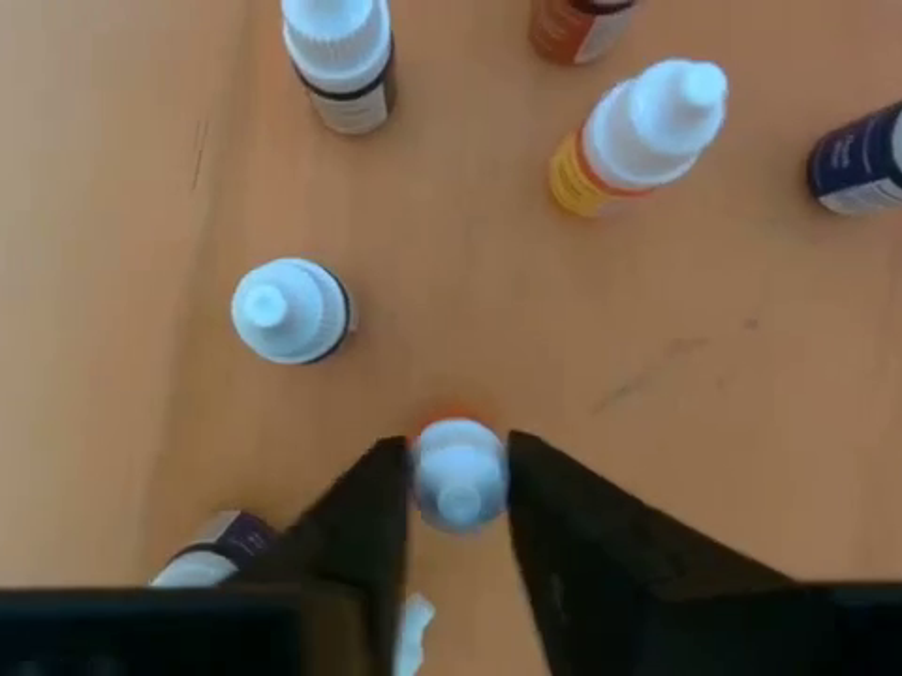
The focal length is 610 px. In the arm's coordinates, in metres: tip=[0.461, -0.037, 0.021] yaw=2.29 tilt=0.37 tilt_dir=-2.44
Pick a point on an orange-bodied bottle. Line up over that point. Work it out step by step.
Orange-bodied bottle: pixel (459, 468)
Going straight down, the gripper lands at: (452, 450)
Error right in the picture ~ -0.001 m
Error up in the picture ~ 0.001 m
Picture right, in the arm's axes = (cos(yaw), sin(yaw)) = (cos(2.29), sin(2.29)) = (-0.659, 0.752)
Picture up, in the arm's axes = (-sin(yaw), cos(yaw)) = (-0.752, -0.659)
Move = error right * picture right + error up * picture up = -0.001 * (-0.659, 0.752) + 0.001 * (-0.752, -0.659) = (0.000, -0.001) m
Goal = tip + move = (0.461, -0.037) + (0.000, -0.001) = (0.461, -0.038) m
Length of the move = sqrt(0.000**2 + (-0.001)**2) = 0.001 m
Lined up to begin with (within 0.02 m)? 0.001 < 0.02, so yes
